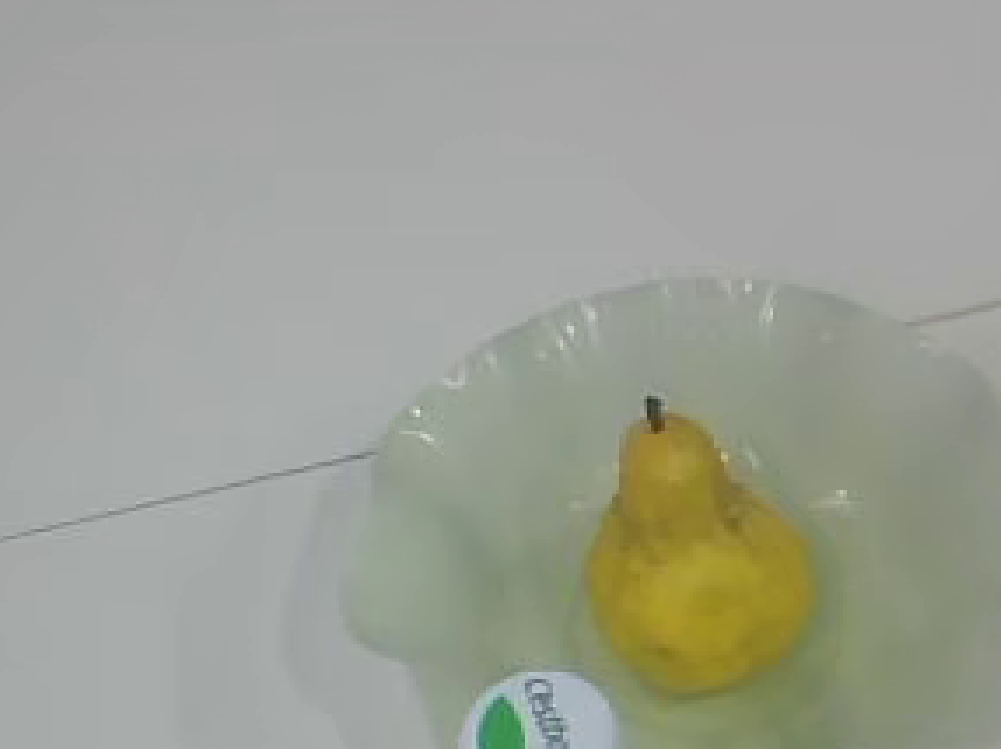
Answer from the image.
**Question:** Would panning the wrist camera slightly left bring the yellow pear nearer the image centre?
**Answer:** no

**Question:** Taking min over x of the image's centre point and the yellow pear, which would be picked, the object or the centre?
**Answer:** the centre

